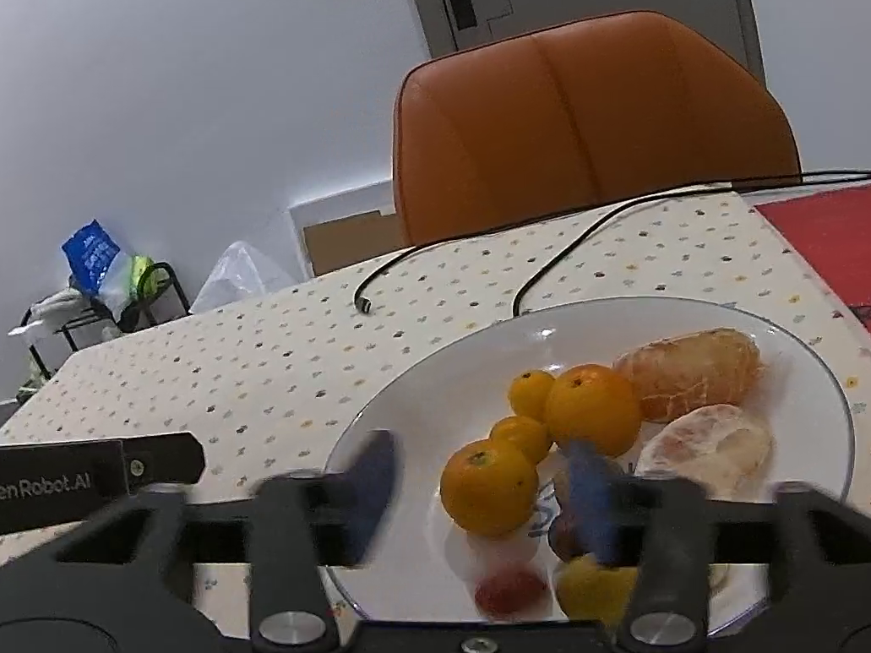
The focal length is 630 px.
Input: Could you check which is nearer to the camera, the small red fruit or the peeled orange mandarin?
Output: small red fruit
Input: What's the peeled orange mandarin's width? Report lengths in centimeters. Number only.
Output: 3.2
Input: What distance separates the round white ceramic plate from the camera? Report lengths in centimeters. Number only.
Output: 22.2
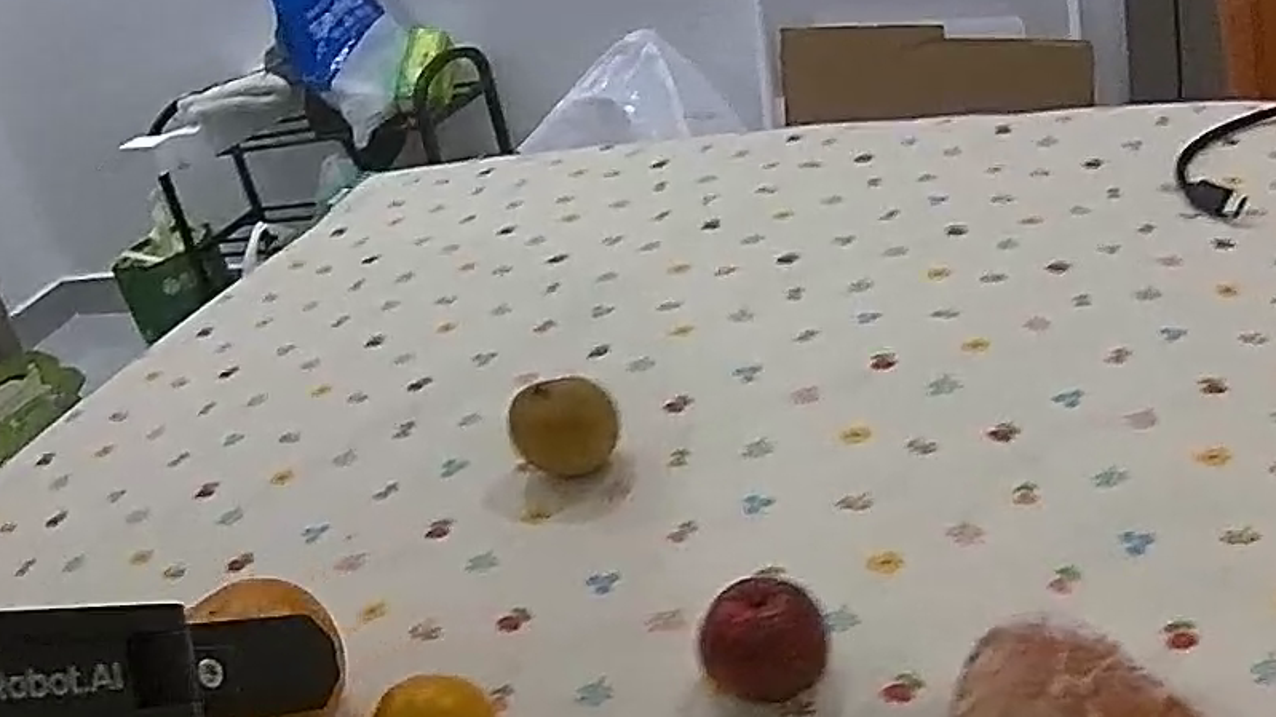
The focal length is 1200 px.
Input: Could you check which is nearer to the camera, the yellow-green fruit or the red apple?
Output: red apple
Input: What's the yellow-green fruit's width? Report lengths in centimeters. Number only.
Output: 2.9
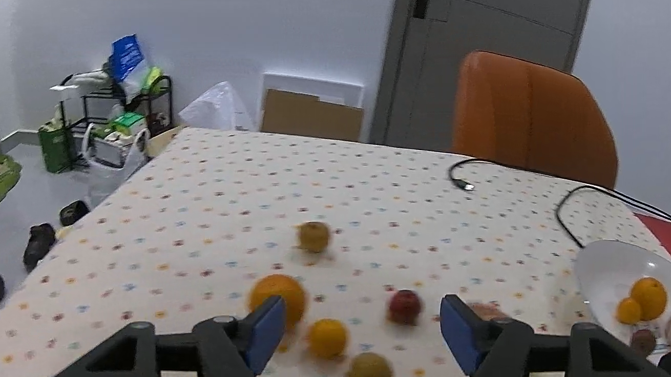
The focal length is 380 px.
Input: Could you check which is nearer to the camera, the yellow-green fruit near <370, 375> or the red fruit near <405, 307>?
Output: yellow-green fruit
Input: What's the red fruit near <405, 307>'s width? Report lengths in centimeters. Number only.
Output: 2.4
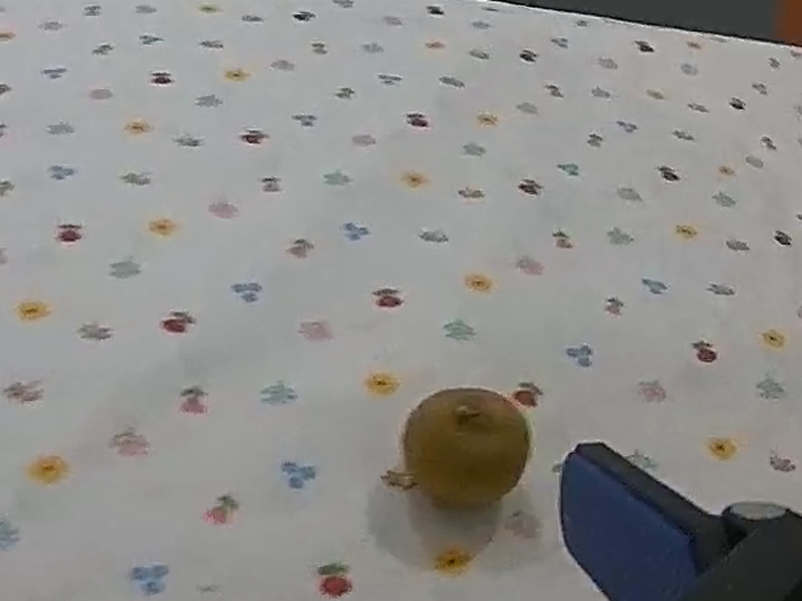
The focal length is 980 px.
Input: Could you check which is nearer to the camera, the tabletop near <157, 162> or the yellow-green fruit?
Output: yellow-green fruit
